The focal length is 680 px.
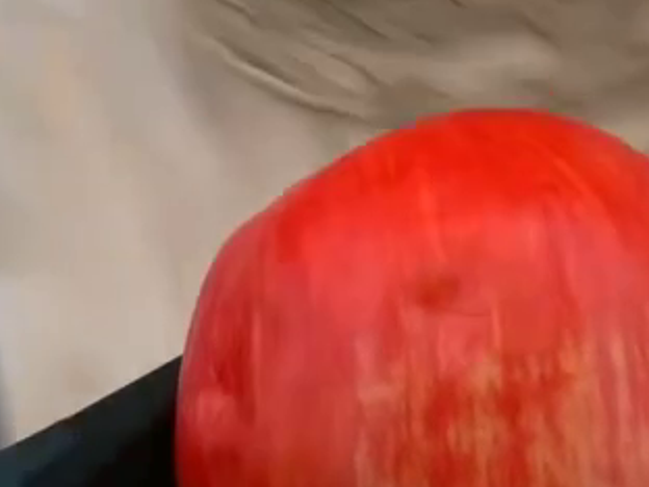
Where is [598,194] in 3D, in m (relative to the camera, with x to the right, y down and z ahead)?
(0.028, -0.005, 0.066)

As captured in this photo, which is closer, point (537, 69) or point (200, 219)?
point (537, 69)

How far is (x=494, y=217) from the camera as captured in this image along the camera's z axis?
0.064 meters

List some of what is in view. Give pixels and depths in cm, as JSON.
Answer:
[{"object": "red apple", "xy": [500, 363], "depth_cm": 5.8}]

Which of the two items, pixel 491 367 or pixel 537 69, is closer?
pixel 491 367

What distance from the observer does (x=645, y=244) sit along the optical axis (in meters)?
0.063

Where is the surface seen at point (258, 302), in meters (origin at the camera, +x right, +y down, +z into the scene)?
(-0.006, 0.006, 0.069)

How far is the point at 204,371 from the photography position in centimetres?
7.2

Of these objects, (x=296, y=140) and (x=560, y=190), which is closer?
(x=560, y=190)

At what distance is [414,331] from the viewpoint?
61mm

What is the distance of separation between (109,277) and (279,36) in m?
0.129

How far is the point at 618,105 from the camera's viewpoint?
217mm

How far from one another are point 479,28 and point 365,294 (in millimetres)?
199

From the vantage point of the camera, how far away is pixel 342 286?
6.5 cm

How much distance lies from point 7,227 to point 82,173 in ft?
0.163

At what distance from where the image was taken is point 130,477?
7.0 centimetres

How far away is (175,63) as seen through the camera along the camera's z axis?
325 millimetres

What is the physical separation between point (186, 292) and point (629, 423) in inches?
9.77
